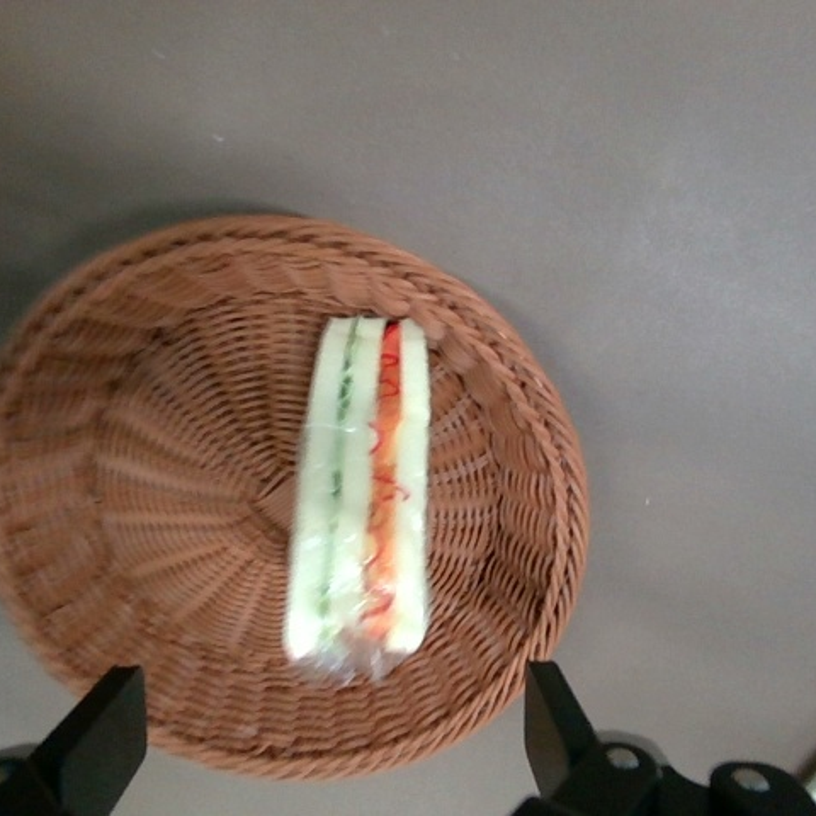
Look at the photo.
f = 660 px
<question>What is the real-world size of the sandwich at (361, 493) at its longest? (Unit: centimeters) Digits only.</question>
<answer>15.0</answer>
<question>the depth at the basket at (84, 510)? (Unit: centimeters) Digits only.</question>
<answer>34.8</answer>
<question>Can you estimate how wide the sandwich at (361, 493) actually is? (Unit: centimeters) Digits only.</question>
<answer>5.1</answer>
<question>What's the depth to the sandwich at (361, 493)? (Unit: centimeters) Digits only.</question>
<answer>25.9</answer>
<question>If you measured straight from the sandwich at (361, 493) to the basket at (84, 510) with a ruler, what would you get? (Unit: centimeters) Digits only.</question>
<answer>18.1</answer>
